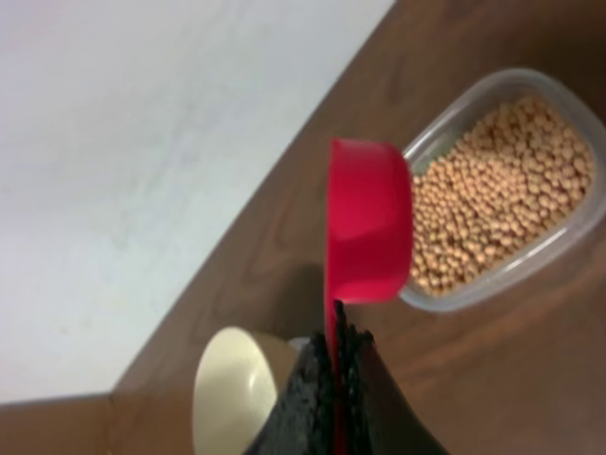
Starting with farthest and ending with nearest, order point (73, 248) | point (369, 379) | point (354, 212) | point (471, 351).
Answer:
1. point (73, 248)
2. point (471, 351)
3. point (354, 212)
4. point (369, 379)

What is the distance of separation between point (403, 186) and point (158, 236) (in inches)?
23.21

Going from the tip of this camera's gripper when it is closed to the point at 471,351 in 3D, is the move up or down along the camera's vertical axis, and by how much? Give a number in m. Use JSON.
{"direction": "down", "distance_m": 0.063}

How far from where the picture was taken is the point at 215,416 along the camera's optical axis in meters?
0.452

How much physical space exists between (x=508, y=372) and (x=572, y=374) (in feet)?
0.142

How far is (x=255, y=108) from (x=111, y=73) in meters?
0.157

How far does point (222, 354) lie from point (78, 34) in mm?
340

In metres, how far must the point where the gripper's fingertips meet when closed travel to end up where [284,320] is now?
0.428

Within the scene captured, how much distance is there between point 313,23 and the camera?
1.423ft

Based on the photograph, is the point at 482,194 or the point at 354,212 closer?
the point at 354,212

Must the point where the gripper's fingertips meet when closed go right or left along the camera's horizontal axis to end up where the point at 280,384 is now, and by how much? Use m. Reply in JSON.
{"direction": "left", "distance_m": 0.023}

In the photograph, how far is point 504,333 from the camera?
0.294m

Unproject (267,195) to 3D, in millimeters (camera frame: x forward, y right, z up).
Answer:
(589, -50, 46)

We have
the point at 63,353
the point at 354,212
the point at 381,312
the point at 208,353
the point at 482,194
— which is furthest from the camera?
the point at 63,353

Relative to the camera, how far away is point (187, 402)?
702 millimetres

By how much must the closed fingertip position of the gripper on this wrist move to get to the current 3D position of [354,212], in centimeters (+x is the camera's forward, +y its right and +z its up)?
(0.1, 0.7, 3.8)

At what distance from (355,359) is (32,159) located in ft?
1.686

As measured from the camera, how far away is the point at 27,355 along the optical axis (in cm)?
81.1

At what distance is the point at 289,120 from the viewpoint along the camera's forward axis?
0.529m

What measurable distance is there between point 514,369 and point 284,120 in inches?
15.05

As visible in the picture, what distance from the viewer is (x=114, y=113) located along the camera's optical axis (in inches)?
18.00

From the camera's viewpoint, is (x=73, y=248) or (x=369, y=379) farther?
(x=73, y=248)

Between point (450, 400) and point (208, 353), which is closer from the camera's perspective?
point (450, 400)

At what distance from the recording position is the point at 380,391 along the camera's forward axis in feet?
0.231

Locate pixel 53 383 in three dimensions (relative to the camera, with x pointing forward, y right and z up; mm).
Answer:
(936, -550, -345)

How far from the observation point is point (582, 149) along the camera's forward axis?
22.0 cm

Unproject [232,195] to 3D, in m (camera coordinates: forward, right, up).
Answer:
(0.610, -0.101, 0.047)
